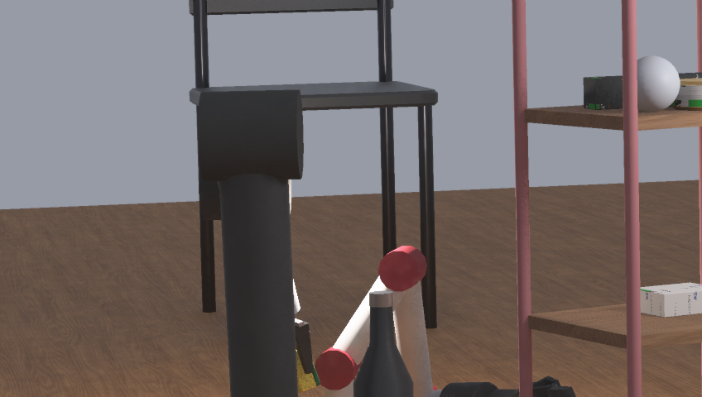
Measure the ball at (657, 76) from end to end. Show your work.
True size ≈ 6.3 cm
Edges: (657, 56), (658, 110)
Size in the image = sqrt((658 - 657)^2 + (110 - 56)^2) = 54 px
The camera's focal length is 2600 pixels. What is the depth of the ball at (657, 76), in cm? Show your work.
Distance = focal length * true size / size in the image = 2600 * 6.3 / 54 = 303.3 cm
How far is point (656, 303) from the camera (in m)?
3.193
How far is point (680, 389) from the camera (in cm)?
426.3
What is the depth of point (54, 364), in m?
4.688
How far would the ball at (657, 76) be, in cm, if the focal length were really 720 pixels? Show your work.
Distance = focal length * true size / size in the image = 720 * 6.3 / 54 = 84.0 cm
